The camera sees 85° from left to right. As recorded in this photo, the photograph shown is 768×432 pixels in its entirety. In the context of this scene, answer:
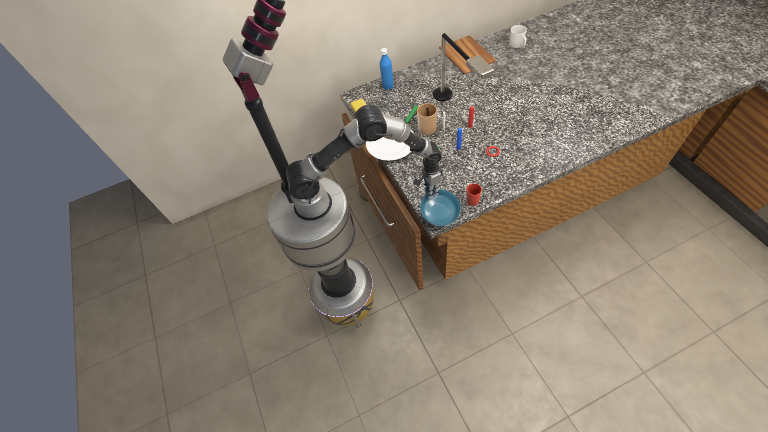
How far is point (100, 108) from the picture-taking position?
234.7 centimetres

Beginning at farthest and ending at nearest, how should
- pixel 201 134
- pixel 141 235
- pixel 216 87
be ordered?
pixel 141 235 → pixel 201 134 → pixel 216 87

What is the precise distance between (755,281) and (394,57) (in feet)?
8.723

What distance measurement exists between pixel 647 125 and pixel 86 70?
2.857 meters

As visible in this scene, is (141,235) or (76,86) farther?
(141,235)

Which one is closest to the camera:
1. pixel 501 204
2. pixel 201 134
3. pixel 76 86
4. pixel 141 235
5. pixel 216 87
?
pixel 501 204

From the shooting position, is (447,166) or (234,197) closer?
(447,166)

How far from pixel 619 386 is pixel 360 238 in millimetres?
1769

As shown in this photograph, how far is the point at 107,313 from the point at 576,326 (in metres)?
3.011

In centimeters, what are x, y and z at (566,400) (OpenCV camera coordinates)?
(98.4, 99.5, 228.4)

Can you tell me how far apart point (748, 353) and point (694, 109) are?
137.6 cm

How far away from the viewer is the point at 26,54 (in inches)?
79.23

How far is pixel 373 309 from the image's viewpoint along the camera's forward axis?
267.7 centimetres

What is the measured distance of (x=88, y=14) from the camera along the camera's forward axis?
2.002m

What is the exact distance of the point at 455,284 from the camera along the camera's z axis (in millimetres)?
2717

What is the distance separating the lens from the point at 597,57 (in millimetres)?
2428

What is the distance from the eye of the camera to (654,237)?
2.764m

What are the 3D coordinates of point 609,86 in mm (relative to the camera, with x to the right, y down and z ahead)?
(1218, -700, 2289)

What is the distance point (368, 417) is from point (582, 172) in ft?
5.874

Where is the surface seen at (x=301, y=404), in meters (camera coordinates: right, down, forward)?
(-0.468, 1.070, 2.404)

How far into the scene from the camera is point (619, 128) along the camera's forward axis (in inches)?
83.42

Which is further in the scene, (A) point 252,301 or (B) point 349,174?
(B) point 349,174

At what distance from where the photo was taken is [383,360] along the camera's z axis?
249.6cm
